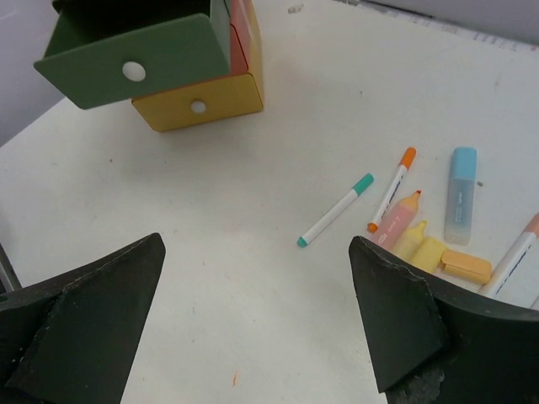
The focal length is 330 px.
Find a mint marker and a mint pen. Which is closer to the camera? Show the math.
Mint marker: pixel (367, 180), depth ~ 40.0 cm
Mint pen: pixel (459, 209), depth ~ 34.8 cm
Compare the depths: 34.8 < 40.0
Answer: mint pen
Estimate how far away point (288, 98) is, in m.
0.511
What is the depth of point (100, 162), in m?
0.543
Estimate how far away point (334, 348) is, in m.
0.325
